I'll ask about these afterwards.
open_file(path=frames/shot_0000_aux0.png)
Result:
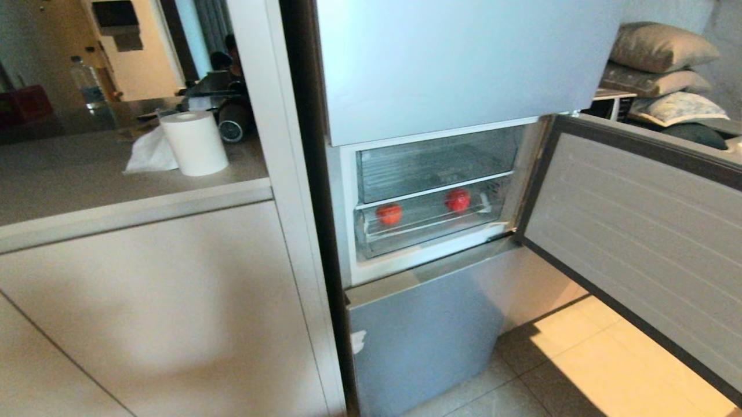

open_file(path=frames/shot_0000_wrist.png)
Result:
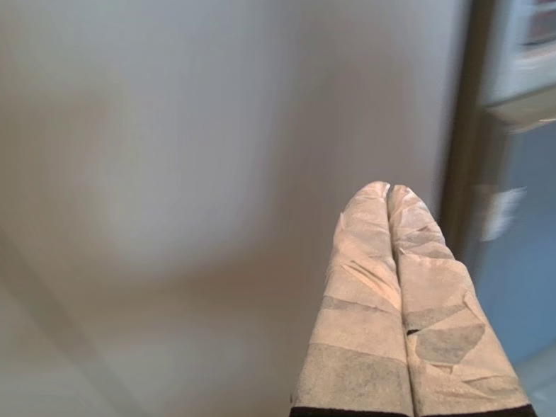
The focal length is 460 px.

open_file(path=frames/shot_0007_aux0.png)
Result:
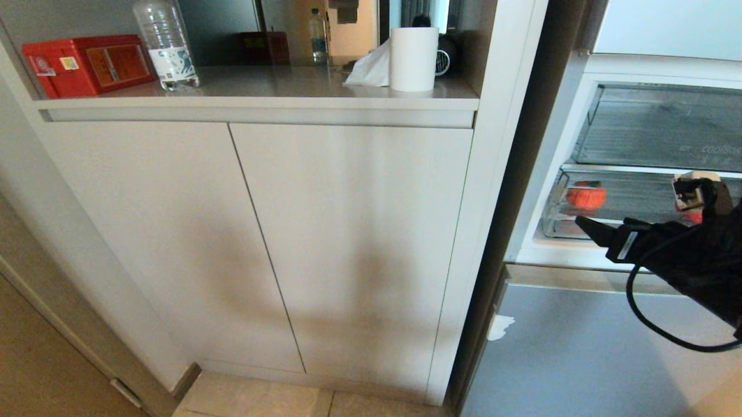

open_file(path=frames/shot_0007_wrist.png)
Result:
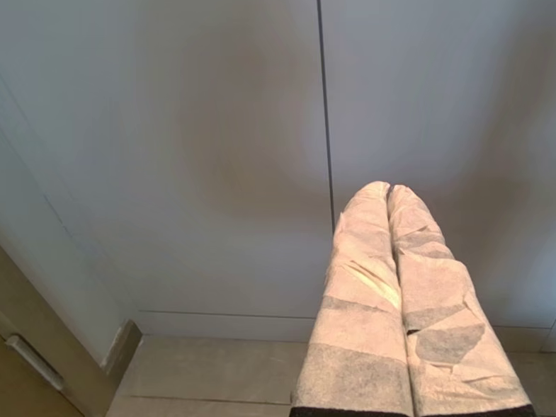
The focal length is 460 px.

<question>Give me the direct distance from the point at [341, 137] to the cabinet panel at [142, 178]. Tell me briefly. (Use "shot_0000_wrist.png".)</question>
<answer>Around 8.5 inches, point to point.</answer>
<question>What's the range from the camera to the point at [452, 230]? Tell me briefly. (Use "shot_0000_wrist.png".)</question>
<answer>27.5 inches from the camera.</answer>
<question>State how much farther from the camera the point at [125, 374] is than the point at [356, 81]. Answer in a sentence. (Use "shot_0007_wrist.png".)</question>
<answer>The gap is 20.6 inches.</answer>
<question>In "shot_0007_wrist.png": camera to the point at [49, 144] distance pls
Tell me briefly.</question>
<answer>30.6 inches from the camera.</answer>
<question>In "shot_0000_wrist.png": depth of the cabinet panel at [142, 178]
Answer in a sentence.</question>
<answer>That's 18.1 inches.</answer>
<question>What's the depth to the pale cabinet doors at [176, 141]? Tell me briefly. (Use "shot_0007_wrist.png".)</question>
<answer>About 29.0 inches.</answer>
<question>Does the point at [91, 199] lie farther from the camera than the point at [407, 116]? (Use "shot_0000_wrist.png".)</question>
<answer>no</answer>
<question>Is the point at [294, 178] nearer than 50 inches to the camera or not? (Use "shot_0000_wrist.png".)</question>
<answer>yes</answer>
